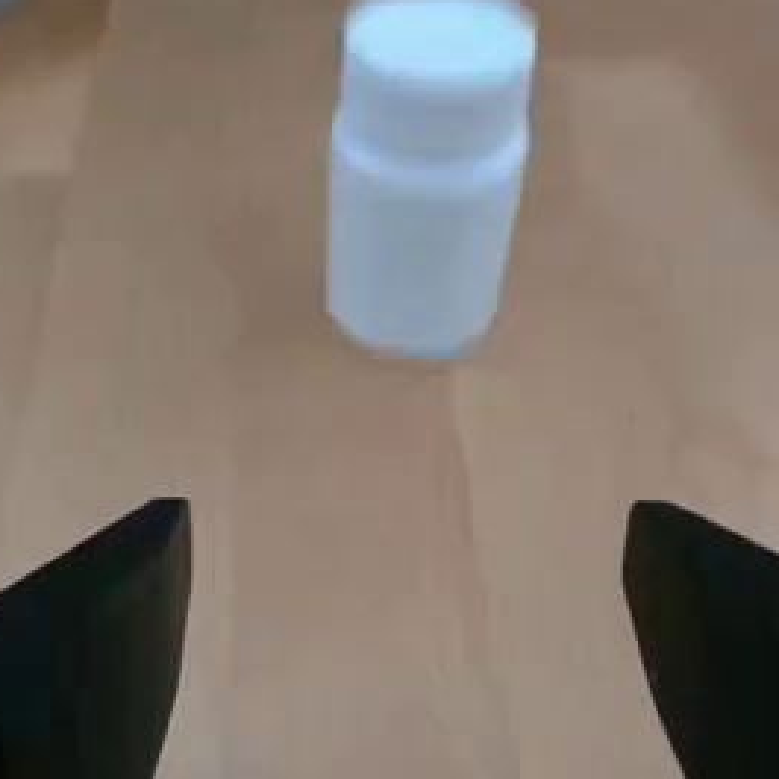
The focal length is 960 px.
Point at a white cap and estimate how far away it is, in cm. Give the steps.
Pixel: (439, 30)
Opposite edges: (345, 60), (530, 74)
Apparent span = √((530 − 345)² + (74 − 60)²) = 186 px
Real span ≈ 3.3 cm
Depth = focal length × real span ÷ apparent span = 960 × 3.3 ÷ 186 = 17.0 cm
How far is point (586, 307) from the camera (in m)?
0.226
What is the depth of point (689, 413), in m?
0.204
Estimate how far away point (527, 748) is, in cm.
15.6
